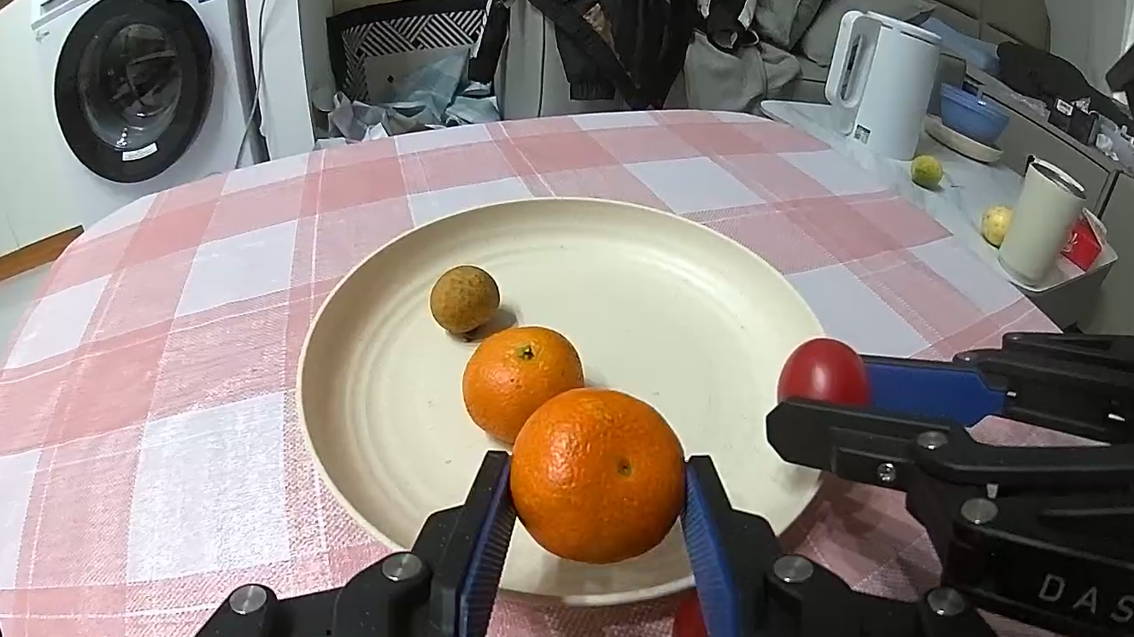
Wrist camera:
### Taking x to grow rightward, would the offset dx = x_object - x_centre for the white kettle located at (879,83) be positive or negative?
Positive

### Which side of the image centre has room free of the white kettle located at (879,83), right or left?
Left

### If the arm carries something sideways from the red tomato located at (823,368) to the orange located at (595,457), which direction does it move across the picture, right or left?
Left

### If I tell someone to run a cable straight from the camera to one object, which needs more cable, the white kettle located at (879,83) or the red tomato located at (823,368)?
The white kettle

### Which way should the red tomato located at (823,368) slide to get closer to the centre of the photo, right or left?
Left

